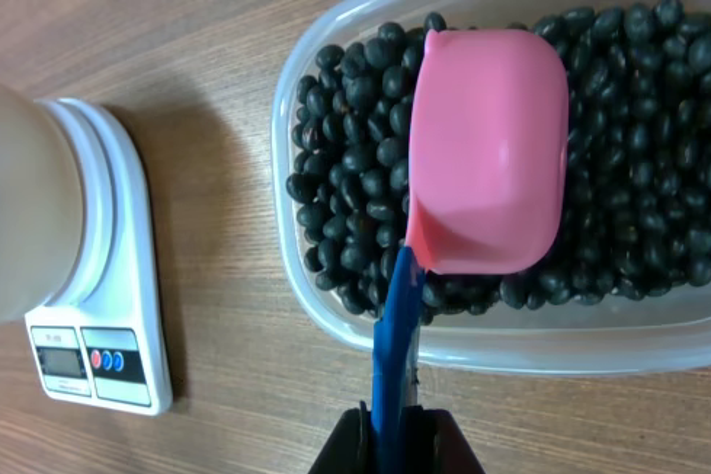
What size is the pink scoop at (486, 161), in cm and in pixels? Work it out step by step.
True span ≈ 6.3 cm
Endpoints: (481, 272), (494, 31)
Span in the image = sqrt((494 - 481)^2 + (272 - 31)^2) = 241 px
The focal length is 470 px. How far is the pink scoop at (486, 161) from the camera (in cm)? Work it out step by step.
Depth = focal length * true span / span in the image = 470 * 6.3 / 241 = 12.3 cm
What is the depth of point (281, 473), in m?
0.281
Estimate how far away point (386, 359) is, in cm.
8.2
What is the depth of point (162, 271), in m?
0.320
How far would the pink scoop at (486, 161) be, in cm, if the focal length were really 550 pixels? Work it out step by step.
Depth = focal length * true span / span in the image = 550 * 6.3 / 241 = 14.4 cm
